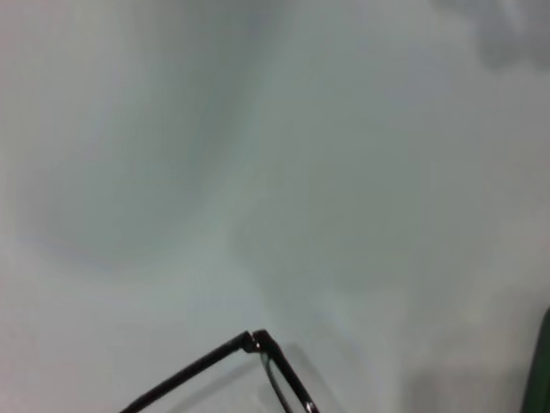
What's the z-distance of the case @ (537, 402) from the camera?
The camera is 259 mm from the case @ (537, 402).

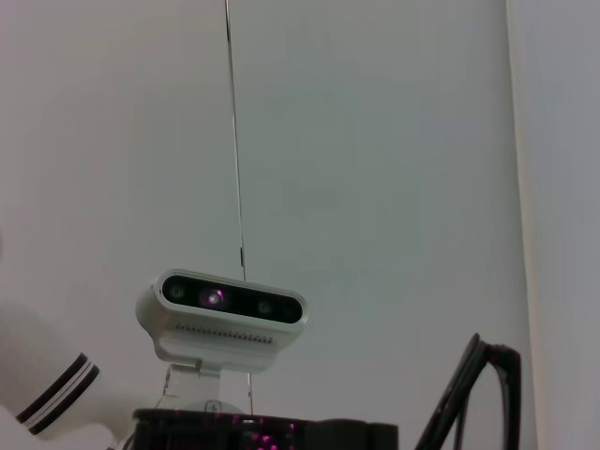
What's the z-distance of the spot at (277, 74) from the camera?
The camera is 824 mm from the spot at (277, 74).

